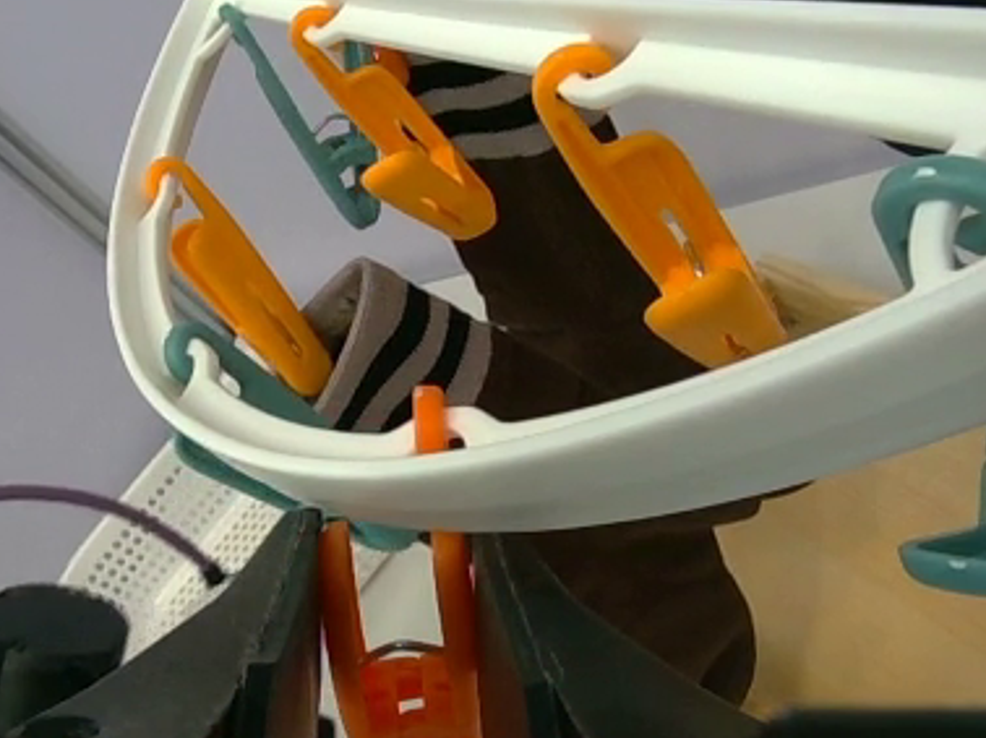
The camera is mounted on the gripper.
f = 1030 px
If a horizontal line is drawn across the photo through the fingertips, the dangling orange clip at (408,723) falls below it.
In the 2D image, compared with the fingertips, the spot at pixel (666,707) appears lower.
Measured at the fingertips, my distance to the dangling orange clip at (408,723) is 0.026 m.
